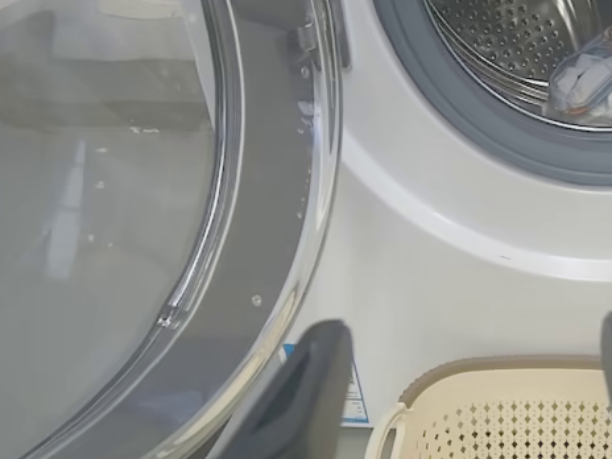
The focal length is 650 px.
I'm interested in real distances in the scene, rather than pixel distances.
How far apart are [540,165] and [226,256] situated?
0.234m

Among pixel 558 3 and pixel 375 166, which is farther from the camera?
pixel 558 3

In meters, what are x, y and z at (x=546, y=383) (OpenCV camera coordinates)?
(0.200, 0.132, 0.520)

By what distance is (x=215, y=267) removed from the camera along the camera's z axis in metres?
0.348

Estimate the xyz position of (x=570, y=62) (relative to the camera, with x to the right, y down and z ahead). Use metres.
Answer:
(0.230, -0.149, 0.535)

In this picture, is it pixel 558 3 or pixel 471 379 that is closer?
pixel 471 379

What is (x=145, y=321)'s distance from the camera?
338mm

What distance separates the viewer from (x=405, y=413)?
0.508 meters

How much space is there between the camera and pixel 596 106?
1.634 feet

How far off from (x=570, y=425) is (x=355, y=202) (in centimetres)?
27.3

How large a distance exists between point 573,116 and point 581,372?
0.708 ft

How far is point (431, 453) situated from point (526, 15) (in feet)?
1.506

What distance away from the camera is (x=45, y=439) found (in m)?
0.299

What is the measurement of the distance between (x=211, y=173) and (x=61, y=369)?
0.363 feet

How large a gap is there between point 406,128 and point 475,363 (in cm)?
21.0

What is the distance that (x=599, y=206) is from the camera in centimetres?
44.8

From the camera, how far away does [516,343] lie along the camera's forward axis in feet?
1.718

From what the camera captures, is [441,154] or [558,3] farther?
[558,3]

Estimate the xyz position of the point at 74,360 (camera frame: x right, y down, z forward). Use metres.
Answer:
(-0.093, 0.055, 0.308)

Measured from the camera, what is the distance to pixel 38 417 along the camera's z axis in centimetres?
29.6

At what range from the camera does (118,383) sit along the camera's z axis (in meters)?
0.322
